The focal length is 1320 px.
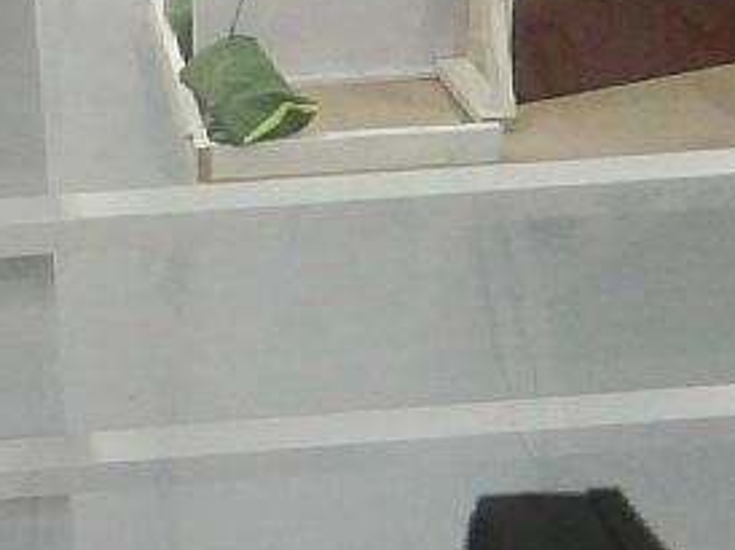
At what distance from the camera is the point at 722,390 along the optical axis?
35.7 centimetres

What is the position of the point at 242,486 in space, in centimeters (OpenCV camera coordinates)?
(-3.4, 5.9, 36.4)

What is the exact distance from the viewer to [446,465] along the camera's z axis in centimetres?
35.1

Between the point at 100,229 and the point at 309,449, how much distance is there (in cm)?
8.1

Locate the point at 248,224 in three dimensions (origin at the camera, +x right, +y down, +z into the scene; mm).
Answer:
(-32, -13, 355)

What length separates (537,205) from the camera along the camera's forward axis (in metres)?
0.360

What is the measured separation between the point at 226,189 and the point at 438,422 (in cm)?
8.2

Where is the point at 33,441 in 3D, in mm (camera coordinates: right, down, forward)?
(-85, 43, 330)

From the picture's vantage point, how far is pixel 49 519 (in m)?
0.342

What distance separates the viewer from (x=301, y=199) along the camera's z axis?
35.2 cm

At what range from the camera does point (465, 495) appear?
35.9 cm

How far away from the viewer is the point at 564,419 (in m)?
0.342

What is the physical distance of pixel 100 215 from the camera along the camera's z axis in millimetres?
348

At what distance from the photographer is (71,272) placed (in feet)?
1.137

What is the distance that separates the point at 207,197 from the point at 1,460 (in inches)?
3.51
